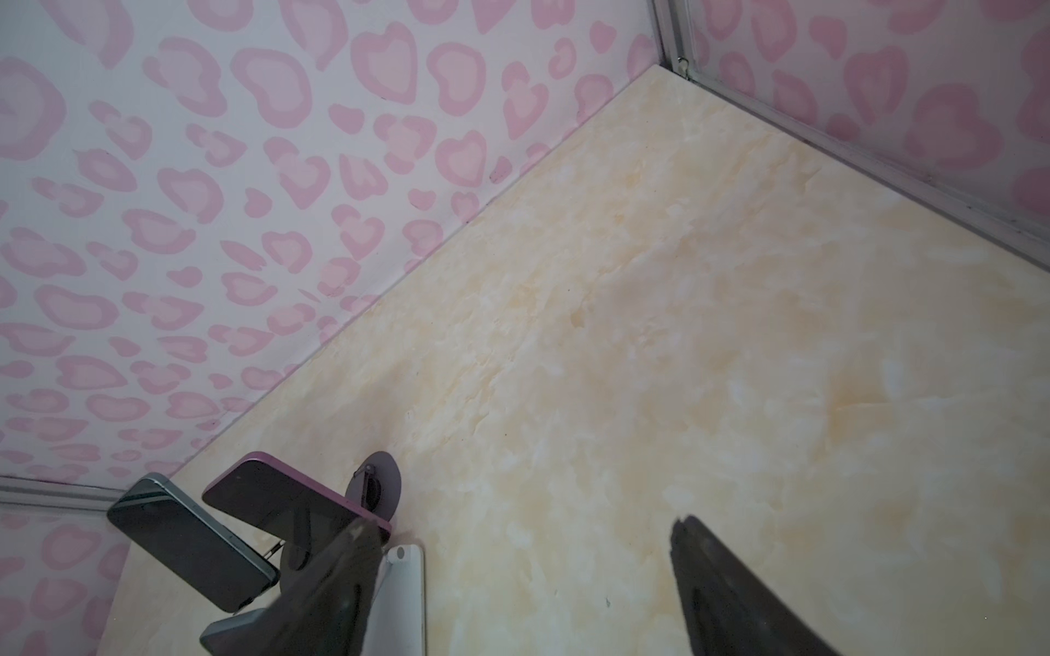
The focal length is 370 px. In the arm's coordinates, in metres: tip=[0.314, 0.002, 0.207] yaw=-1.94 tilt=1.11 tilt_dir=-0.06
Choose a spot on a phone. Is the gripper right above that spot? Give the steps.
Phone: pixel (155, 513)
Where the gripper would land: (678, 559)
Offset right in the image ~ -0.414 m
Offset up in the image ~ 0.037 m
Image right, in the arm's axes = (cos(yaw), sin(yaw)) = (cos(-1.94), sin(-1.94)) = (-0.361, -0.933)
Image up, in the arm's axes = (-sin(yaw), cos(yaw)) = (0.933, -0.361)
Move = offset right * image right + offset up * image up = -0.414 * (-0.361, -0.933) + 0.037 * (0.933, -0.361) = (0.184, 0.373) m
Goal = tip + move = (0.314, 0.002) + (0.184, 0.373) = (0.498, 0.375) m
Length of the move = sqrt(0.184**2 + 0.373**2) = 0.416 m
Lined up (within 0.02 m)? 0.416 >= 0.02, so no
